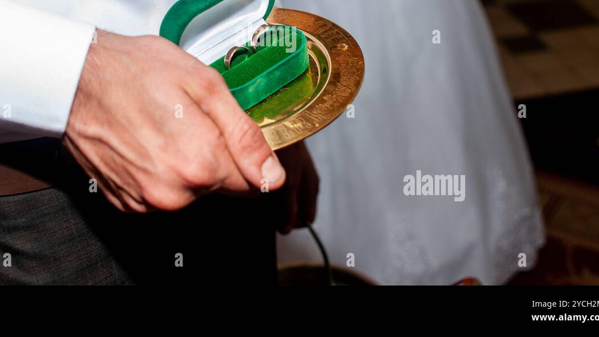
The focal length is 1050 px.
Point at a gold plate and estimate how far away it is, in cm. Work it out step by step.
Location: (314, 83)
Edges: (281, 147), (336, 25)
Size in the image = sqrt((336 - 281)^2 + (147 - 25)^2) = 134 px
Actual size ≈ 9.6 cm
Depth = focal length * actual size / size in the image = 1050 * 9.6 / 134 = 75.2 cm
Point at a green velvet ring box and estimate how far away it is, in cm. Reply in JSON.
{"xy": [234, 27], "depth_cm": 84.1}
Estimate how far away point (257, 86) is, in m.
0.75
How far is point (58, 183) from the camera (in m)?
0.83
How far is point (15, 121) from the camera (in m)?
0.74
